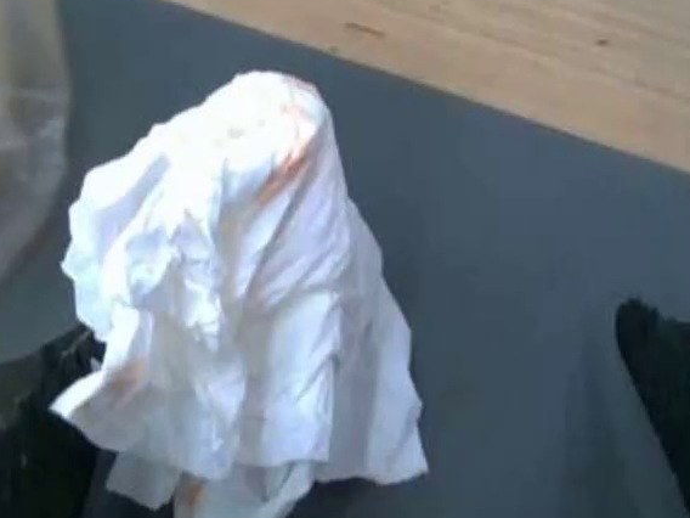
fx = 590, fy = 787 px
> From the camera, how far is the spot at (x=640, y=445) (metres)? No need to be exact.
0.11 meters
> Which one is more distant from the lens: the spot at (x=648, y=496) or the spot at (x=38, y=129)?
The spot at (x=38, y=129)
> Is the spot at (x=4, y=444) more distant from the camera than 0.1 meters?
No
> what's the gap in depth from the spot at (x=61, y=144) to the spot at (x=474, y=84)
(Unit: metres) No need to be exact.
0.03 meters
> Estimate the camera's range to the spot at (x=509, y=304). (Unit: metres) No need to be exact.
0.12 meters
